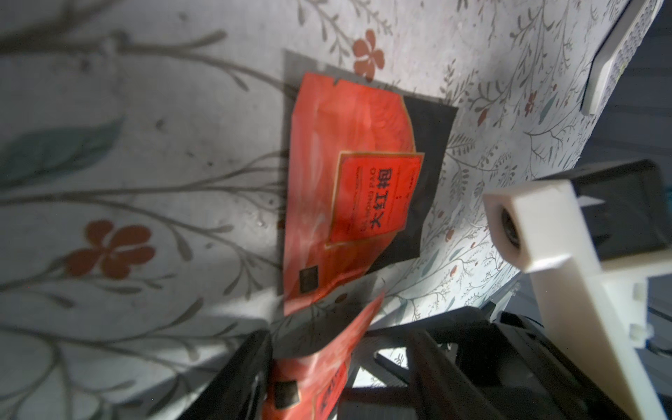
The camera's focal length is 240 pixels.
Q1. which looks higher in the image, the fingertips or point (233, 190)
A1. Point (233, 190)

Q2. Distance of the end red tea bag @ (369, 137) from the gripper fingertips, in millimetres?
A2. Approx. 77 mm

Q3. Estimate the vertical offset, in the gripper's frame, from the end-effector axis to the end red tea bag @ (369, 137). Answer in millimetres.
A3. 71 mm up

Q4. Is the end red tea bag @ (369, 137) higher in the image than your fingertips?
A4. Yes

